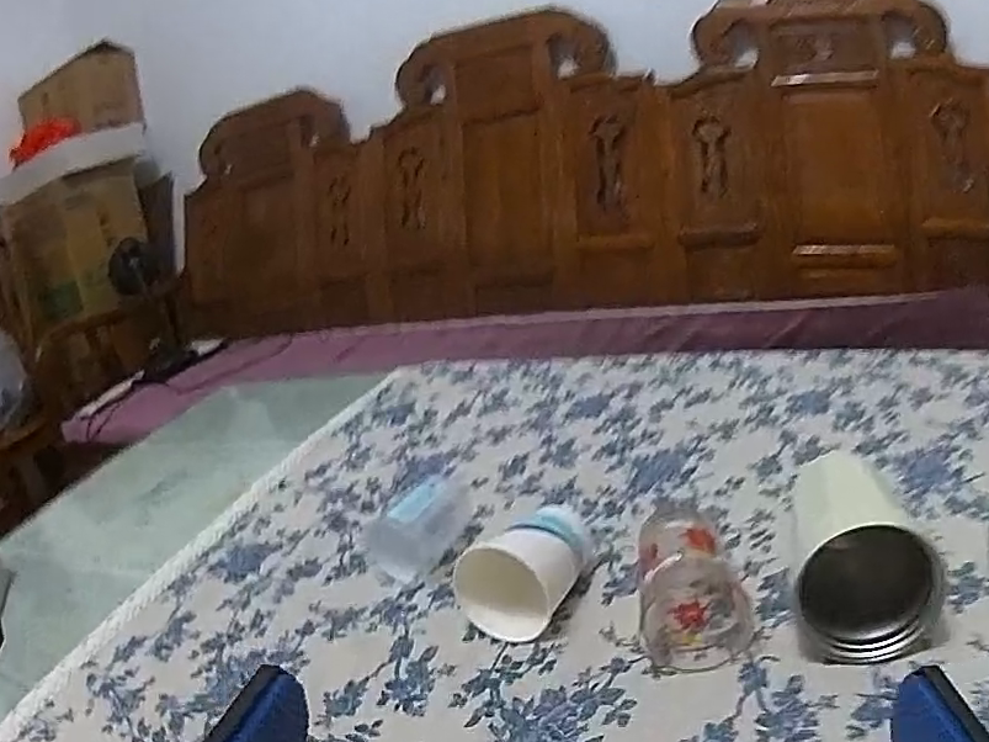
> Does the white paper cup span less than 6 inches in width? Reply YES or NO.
YES
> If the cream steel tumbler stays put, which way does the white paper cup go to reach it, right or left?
right
